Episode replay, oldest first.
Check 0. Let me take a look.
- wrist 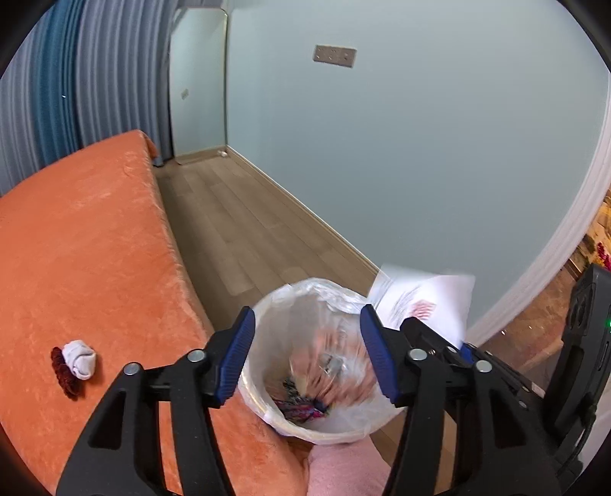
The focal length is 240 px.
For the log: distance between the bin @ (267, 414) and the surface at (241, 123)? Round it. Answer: 187cm
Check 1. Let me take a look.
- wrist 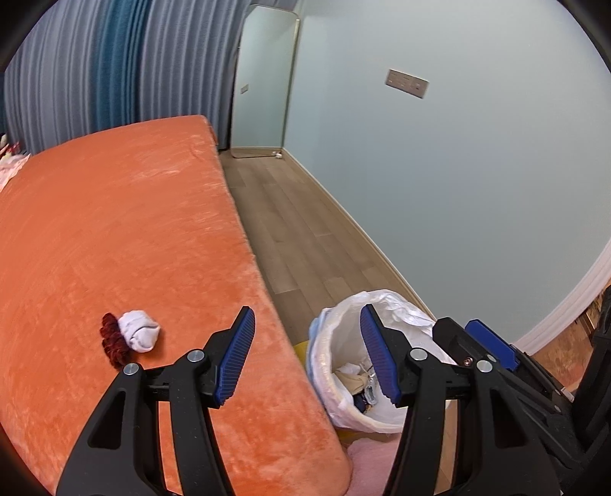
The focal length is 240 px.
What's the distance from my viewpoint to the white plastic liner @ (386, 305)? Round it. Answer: 42cm
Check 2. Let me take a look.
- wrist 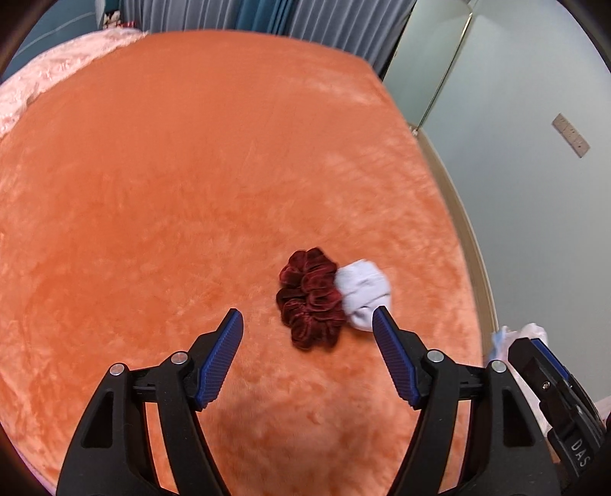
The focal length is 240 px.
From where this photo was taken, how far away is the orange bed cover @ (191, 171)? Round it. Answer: 27cm
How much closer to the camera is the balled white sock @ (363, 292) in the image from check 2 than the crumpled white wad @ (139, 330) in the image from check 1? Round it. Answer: 6cm
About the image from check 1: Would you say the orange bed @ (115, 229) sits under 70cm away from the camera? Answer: yes
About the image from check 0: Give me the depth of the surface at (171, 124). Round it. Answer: 152cm
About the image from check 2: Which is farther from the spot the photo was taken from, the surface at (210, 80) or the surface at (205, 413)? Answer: the surface at (210, 80)
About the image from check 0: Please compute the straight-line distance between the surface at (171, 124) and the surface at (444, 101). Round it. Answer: 191cm
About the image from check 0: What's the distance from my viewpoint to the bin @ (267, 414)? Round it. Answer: 22cm
